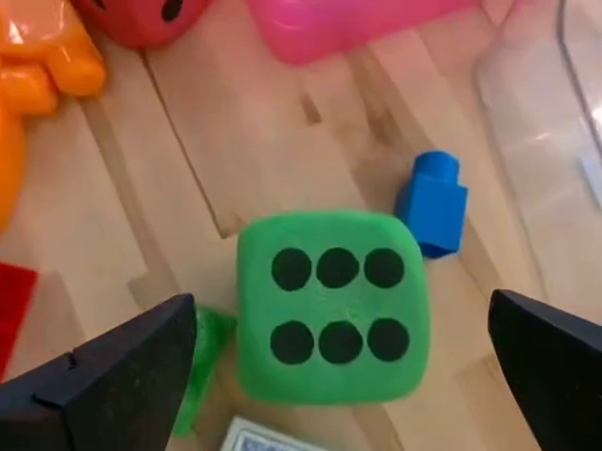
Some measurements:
Suppose the blue brick at x=435, y=201 leans over sideways onto the green die at x=334, y=326. Which side of the blue brick at x=435, y=201 should be propped, left or right, camera's view?
=> Left
In standard image coordinates, is the x value of the blue brick at x=435, y=201 less than half the image width?
=> No
